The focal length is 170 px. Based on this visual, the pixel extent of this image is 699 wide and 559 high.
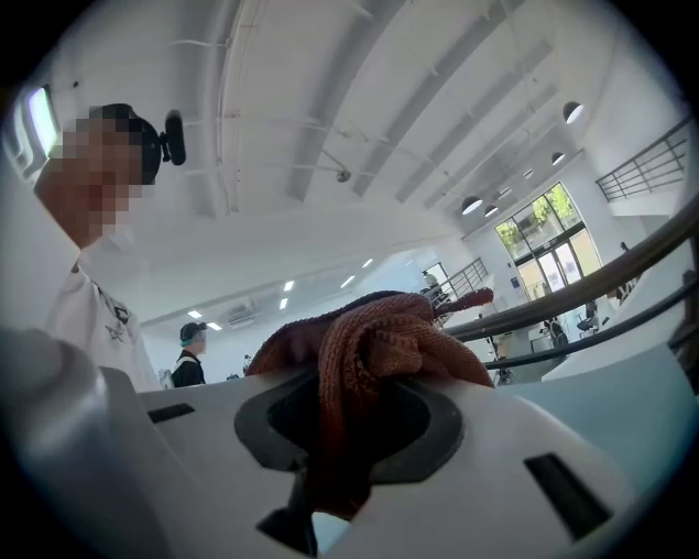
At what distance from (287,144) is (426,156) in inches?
115.78

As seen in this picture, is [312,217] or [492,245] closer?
[312,217]

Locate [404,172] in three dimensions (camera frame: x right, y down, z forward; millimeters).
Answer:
(1223, -2391, 3258)

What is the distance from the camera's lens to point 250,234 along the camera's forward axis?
7.523 ft

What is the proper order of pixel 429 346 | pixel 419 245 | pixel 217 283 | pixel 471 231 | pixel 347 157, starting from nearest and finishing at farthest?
pixel 429 346 → pixel 217 283 → pixel 347 157 → pixel 419 245 → pixel 471 231

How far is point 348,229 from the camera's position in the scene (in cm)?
324.4

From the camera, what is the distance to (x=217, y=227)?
2046 mm

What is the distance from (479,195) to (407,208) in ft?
10.027

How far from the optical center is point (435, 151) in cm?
290.2

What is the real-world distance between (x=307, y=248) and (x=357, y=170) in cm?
172.9

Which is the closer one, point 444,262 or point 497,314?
point 497,314

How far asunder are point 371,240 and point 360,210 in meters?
0.734

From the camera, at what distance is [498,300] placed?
16.869ft

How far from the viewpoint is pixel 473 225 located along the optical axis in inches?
212.14

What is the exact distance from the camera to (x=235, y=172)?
1.528 m

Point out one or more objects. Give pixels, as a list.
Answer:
- person (194, 355)
- cloth (372, 339)

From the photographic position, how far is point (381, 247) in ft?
11.467

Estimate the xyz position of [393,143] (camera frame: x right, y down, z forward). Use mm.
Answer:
(754, -2331, 2359)
